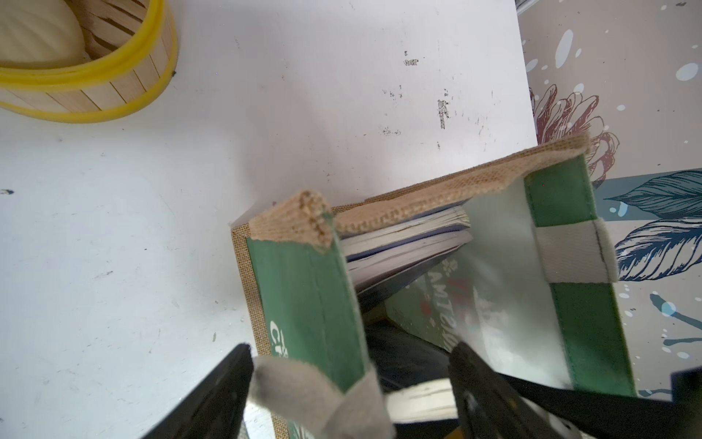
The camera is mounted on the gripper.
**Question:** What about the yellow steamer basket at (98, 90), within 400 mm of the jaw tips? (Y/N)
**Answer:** Y

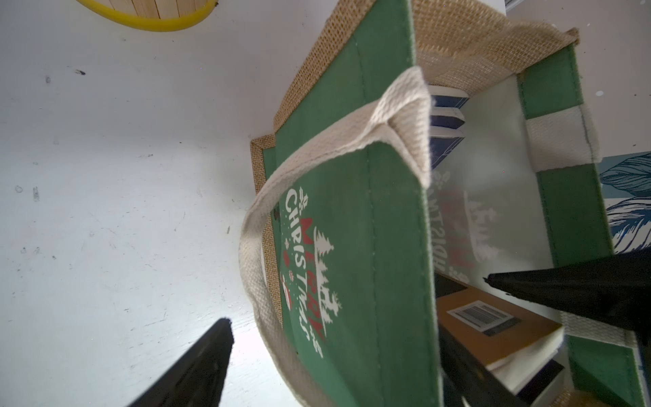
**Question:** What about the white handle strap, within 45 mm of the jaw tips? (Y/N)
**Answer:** N

